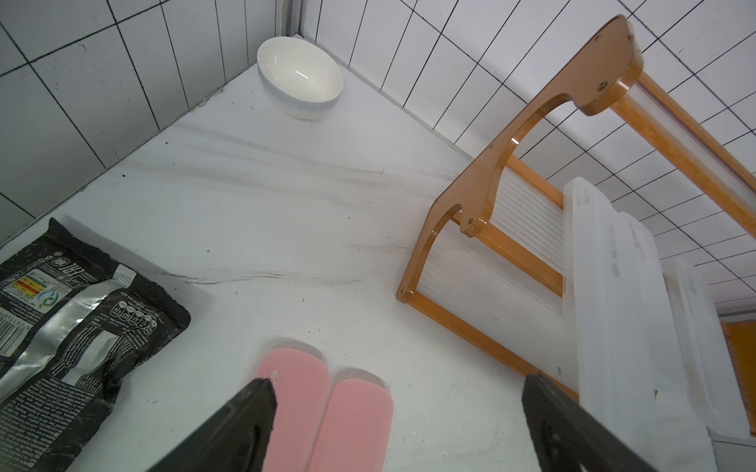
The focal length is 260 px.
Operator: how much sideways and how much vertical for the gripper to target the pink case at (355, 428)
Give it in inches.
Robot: 1.5 to the left, 8.8 down
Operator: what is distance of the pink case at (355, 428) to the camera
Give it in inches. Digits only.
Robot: 11.6
